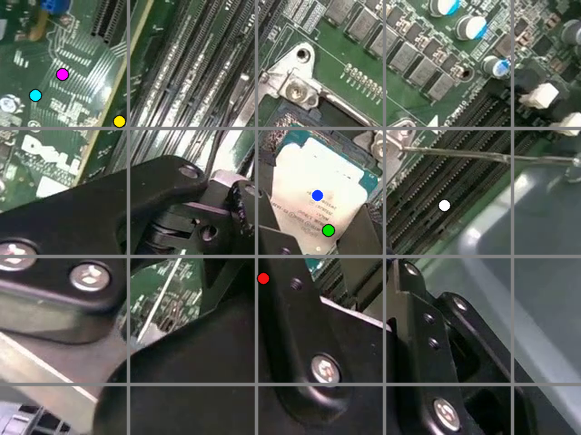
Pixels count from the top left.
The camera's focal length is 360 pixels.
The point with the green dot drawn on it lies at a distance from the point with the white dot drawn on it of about 6.6 centimetres.
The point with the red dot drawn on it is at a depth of 8.1 centimetres.
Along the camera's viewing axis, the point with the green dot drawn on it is 16.0 centimetres out.
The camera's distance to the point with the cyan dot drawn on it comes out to 15.0 centimetres.
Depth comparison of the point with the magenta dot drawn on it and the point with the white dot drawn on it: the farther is the point with the white dot drawn on it.
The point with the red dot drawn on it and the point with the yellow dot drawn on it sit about 10.1 centimetres from each other.
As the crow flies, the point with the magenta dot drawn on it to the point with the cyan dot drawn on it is 1.6 centimetres.
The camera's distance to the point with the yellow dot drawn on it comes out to 14.2 centimetres.
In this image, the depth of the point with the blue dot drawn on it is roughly 15.3 centimetres.
